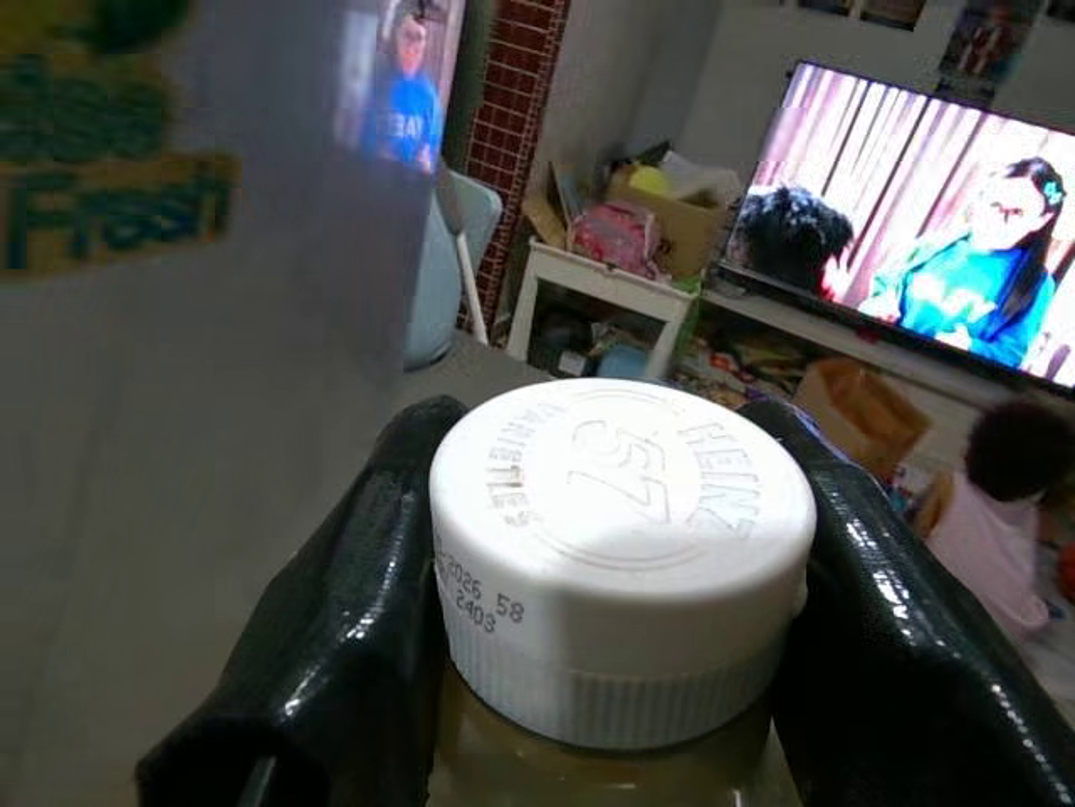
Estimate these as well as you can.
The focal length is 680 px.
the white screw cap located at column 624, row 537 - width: 34 mm
